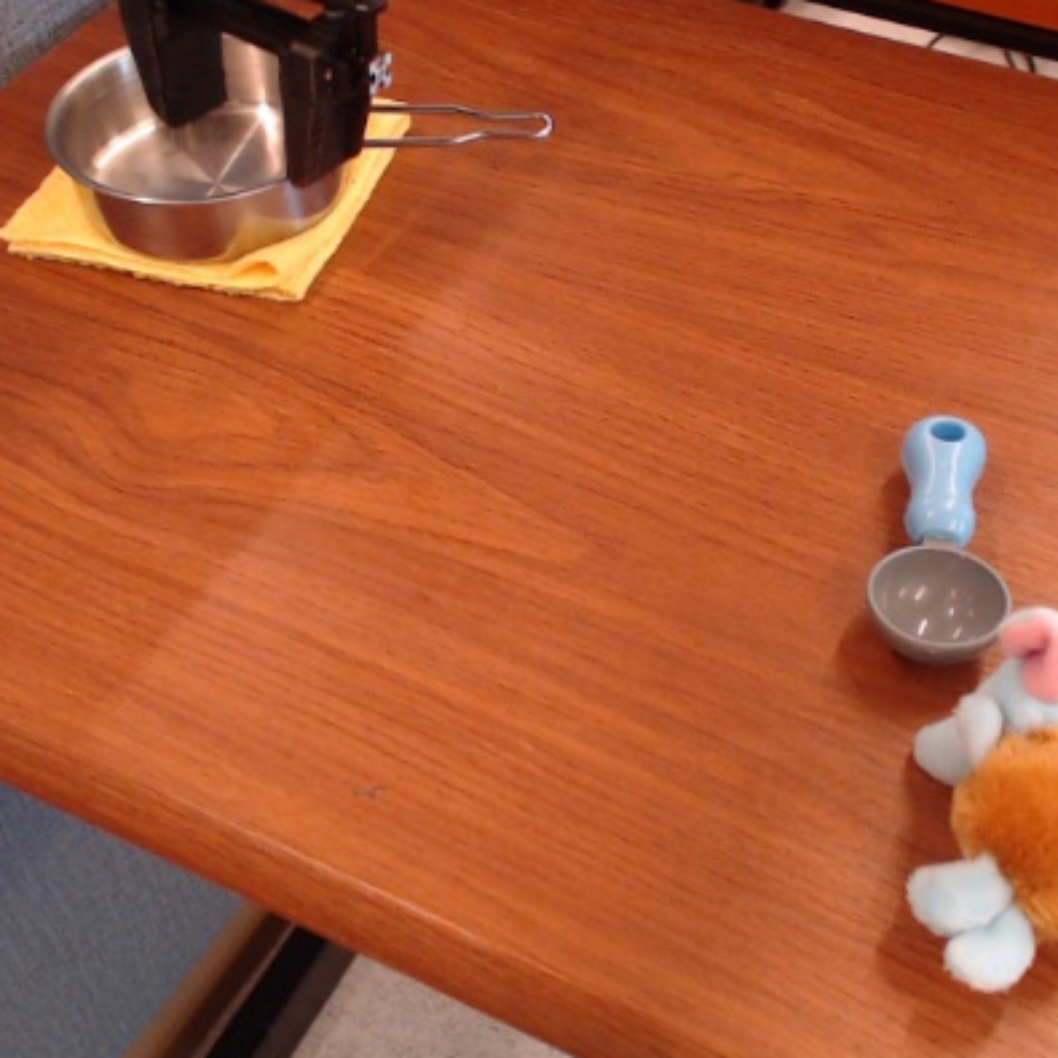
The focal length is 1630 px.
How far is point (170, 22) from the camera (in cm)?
49.8
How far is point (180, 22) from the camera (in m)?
0.502
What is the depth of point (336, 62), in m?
0.470
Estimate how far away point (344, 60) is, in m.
0.472
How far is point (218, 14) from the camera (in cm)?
48.8
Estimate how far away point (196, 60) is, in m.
0.516
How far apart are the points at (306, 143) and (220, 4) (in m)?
0.048
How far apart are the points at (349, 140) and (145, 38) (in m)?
0.068
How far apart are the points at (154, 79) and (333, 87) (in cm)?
7.1
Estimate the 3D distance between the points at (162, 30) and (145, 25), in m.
0.005
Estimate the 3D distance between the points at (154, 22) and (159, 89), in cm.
2.4
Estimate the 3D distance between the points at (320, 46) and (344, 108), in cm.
3.5
